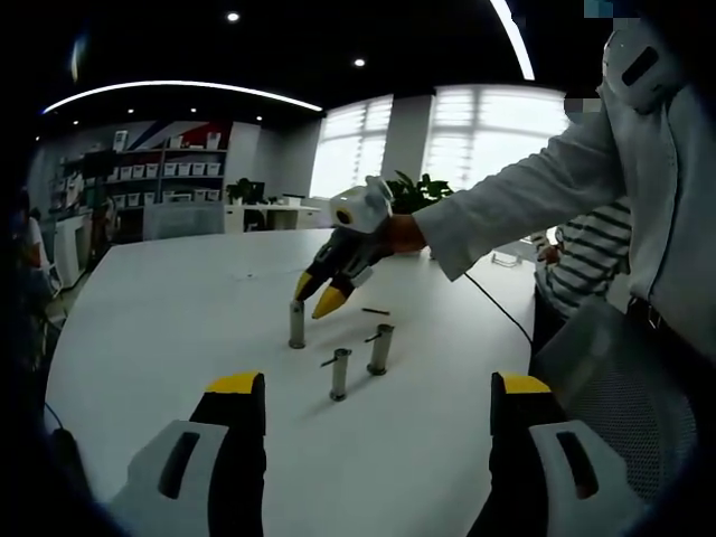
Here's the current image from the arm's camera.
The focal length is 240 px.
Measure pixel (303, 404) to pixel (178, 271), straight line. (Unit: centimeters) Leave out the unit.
51.0
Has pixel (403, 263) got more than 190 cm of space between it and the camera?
No
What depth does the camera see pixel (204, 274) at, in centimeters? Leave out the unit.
46.8
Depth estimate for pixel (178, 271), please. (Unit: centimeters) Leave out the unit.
44.9
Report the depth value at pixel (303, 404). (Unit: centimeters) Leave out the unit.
21.0
